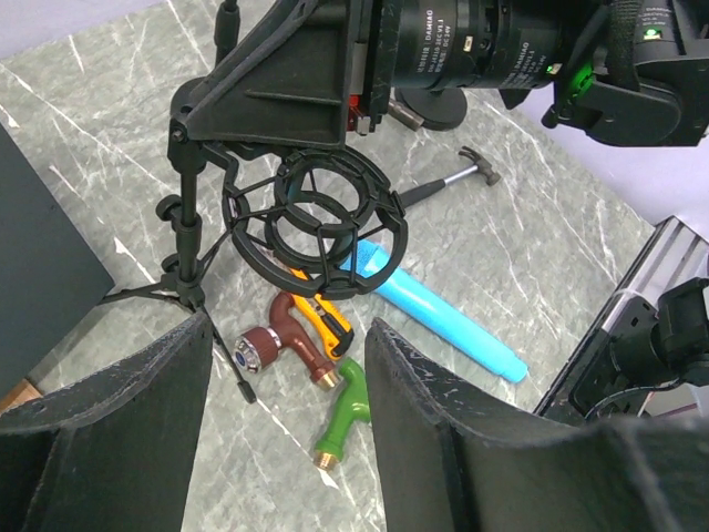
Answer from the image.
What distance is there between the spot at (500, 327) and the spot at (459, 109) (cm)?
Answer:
Just about 32.7 cm.
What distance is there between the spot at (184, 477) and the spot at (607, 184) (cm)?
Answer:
Just about 82.7 cm.
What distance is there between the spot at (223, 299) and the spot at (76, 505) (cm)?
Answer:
Just about 42.8 cm.
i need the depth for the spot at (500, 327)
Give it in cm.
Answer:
Estimated at 57.0 cm.
